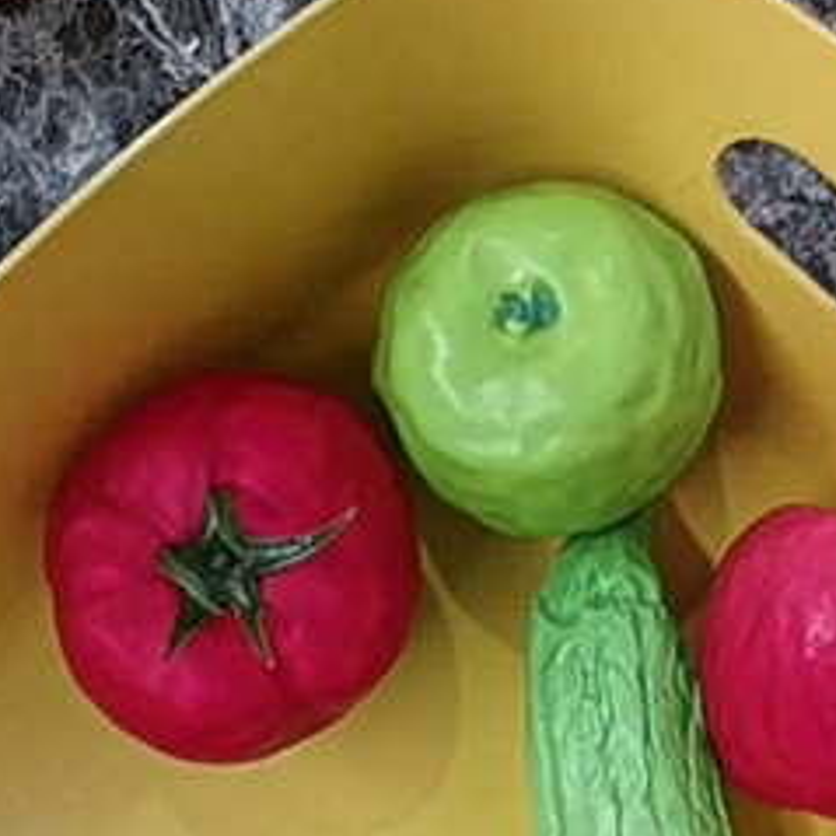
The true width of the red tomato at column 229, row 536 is 7.3 cm.
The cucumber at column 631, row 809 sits 23.3 cm from the camera.
